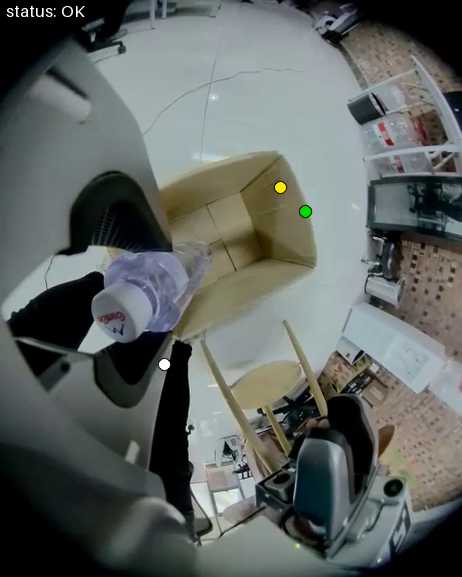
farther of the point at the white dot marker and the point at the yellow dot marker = point at the yellow dot marker
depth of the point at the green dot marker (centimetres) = 23.3
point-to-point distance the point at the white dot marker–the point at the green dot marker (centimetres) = 31.8
